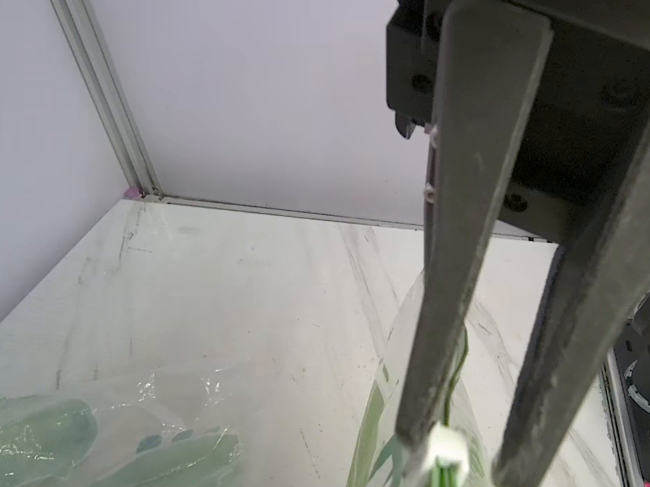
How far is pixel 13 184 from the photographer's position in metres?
0.679

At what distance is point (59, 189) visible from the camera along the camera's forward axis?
741mm

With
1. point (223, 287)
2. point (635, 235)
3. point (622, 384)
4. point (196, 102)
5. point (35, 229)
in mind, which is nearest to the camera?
point (635, 235)

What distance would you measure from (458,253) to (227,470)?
440mm

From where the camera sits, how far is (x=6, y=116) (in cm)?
66.4

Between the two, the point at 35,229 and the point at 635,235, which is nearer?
the point at 635,235

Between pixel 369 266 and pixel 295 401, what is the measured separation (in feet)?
0.707

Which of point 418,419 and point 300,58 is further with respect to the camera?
point 300,58

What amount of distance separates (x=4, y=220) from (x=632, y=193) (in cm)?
73.1

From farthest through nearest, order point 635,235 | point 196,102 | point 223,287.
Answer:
point 196,102
point 223,287
point 635,235

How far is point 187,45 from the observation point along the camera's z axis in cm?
71.4

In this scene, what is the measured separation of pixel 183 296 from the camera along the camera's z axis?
64.9 centimetres

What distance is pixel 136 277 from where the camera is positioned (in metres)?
0.685

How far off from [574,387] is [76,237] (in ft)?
2.620

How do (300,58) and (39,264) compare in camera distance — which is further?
(39,264)

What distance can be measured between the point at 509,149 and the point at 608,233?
25 millimetres

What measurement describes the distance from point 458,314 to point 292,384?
46.3cm

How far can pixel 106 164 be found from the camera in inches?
32.29

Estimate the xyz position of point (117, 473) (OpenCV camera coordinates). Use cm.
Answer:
(-18.6, 20.3, 48.0)

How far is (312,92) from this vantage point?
697mm

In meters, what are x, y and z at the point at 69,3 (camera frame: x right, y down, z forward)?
(-0.311, -0.285, 0.707)

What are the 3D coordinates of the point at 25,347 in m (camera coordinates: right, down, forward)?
(-0.326, 0.114, 0.613)

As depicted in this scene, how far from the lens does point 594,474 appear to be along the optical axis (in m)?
0.400
